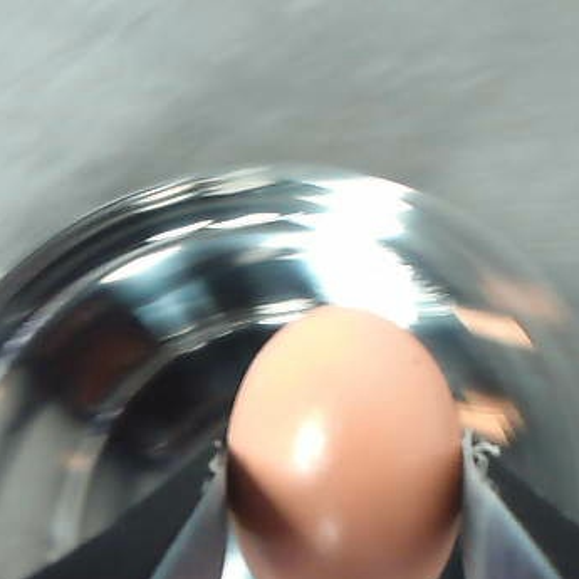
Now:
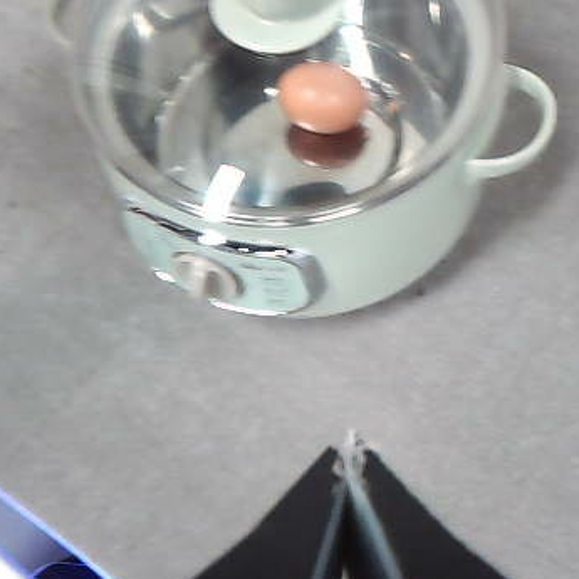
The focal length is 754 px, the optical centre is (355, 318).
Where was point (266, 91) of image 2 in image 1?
hidden
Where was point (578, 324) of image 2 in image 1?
out of view
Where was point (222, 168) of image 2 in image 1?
hidden
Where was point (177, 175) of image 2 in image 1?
out of view
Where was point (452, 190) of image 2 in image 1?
out of view
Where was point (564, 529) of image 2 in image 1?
out of view
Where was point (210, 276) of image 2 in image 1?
out of view
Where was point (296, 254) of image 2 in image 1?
out of view
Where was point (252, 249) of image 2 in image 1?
out of view
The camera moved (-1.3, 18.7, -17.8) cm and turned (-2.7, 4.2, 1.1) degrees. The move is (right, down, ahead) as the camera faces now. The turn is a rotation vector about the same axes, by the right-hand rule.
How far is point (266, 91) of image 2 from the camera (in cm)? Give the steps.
Same point in image 1: hidden, so can't triangulate
Depth ≈ 52.4 cm
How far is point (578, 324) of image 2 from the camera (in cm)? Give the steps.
Same point in image 1: out of view, so can't triangulate
Depth ≈ 49.2 cm
